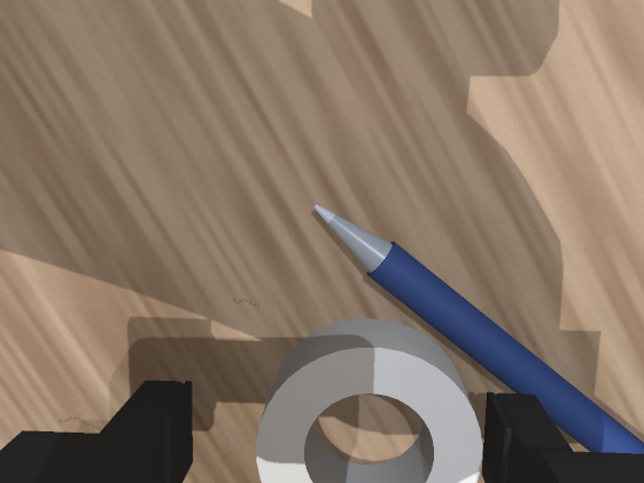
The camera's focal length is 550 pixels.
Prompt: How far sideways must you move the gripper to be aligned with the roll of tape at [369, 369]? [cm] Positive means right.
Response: 0.8

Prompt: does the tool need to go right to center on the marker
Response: Yes.

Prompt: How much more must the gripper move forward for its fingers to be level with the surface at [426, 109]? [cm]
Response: 1.0

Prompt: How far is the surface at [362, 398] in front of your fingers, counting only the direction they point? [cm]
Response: 1.3

